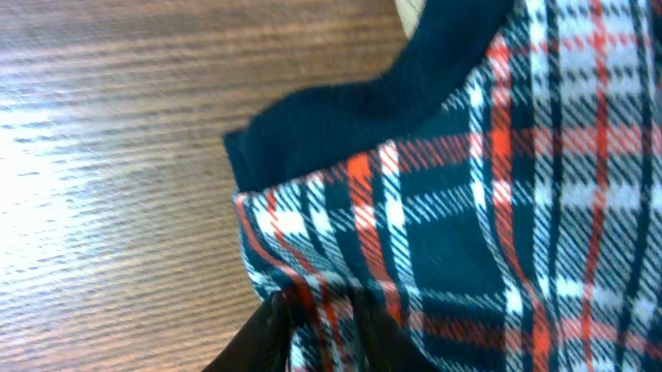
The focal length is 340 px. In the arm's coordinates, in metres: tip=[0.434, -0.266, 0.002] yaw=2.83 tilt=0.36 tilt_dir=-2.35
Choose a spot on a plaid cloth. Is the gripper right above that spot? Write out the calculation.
Plaid cloth: pixel (497, 207)
Where the gripper would land: (327, 307)
Offset right in the image: about 0.036 m
Offset up in the image: about 0.032 m
Image right, in the arm's axes = (cos(yaw), sin(yaw)) = (cos(2.83), sin(2.83)) = (-0.952, 0.307)
Image up, in the arm's axes = (-sin(yaw), cos(yaw)) = (-0.307, -0.952)
Move = offset right * image right + offset up * image up = 0.036 * (-0.952, 0.307) + 0.032 * (-0.307, -0.952) = (-0.044, -0.019) m
New position = tip + move = (0.434, -0.266) + (-0.044, -0.019) = (0.390, -0.285) m
Length of the move = sqrt((-0.044)^2 + (-0.019)^2) = 0.048 m
Lined up (within 0.02 m)? 0.048 >= 0.02, so no
